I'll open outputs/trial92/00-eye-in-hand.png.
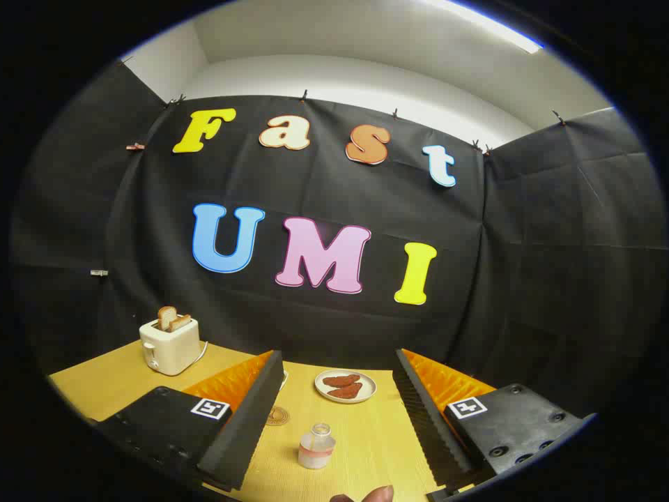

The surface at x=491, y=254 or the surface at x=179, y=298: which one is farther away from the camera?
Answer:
The surface at x=491, y=254
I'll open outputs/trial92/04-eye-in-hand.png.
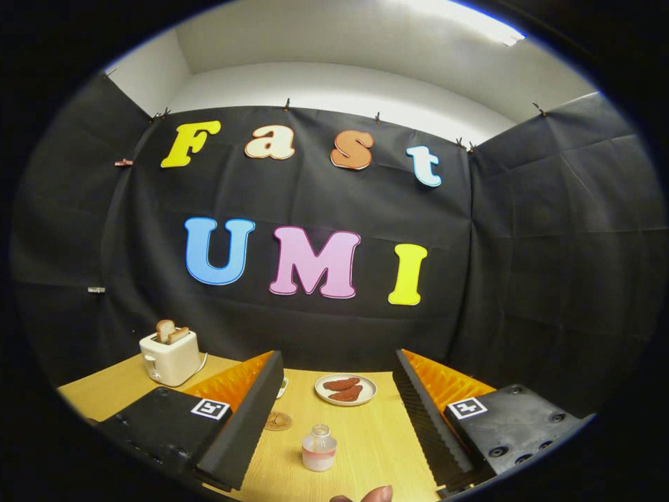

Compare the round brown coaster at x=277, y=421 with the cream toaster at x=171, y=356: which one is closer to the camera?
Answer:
The round brown coaster
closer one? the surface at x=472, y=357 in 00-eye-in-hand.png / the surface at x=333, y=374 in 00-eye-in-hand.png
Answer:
The surface at x=333, y=374 in 00-eye-in-hand.png
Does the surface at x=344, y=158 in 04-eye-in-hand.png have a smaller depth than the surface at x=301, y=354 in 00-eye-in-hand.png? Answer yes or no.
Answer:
No
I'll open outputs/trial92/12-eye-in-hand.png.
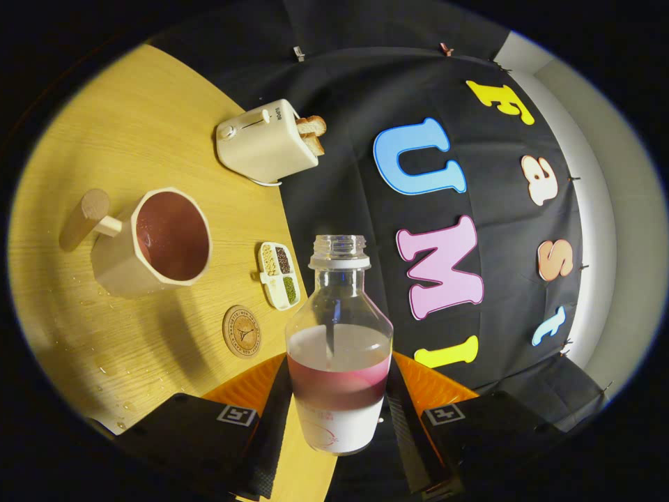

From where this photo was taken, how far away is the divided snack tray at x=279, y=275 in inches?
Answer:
Approx. 16.3 inches
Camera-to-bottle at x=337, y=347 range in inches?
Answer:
Approx. 3.8 inches
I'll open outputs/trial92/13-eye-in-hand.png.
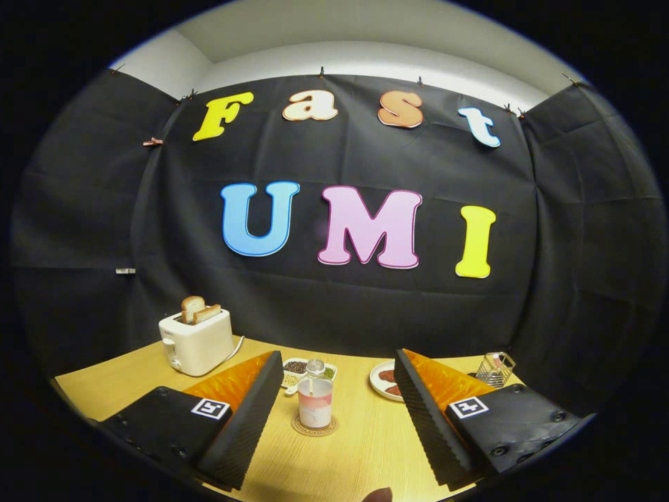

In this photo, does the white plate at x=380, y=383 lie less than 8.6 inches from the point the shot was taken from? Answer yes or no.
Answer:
No
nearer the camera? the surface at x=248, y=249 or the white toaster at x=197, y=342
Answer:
The white toaster at x=197, y=342
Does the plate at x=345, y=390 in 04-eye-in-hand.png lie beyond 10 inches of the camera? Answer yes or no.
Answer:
Yes
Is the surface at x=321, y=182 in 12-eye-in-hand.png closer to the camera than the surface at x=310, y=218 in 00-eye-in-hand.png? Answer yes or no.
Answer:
Yes
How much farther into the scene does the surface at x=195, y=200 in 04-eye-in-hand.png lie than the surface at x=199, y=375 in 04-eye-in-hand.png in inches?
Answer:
Approx. 11.4 inches
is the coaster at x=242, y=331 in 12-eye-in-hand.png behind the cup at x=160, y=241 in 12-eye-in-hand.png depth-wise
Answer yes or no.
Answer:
Yes
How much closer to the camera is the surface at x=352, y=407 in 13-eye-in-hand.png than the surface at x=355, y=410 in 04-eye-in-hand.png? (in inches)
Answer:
4.8 inches
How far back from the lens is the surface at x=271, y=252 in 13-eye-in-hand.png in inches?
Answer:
Approx. 30.2 inches
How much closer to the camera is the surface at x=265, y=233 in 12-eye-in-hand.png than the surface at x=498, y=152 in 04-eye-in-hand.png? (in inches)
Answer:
14.9 inches
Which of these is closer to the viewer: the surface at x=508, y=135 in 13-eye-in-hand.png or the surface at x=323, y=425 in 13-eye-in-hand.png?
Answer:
The surface at x=323, y=425 in 13-eye-in-hand.png
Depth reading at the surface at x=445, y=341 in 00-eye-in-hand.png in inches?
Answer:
Approx. 35.4 inches
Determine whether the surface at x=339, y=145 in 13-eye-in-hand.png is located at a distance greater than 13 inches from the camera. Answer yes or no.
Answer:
Yes
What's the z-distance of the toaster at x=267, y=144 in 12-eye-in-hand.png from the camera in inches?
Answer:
Approx. 13.4 inches
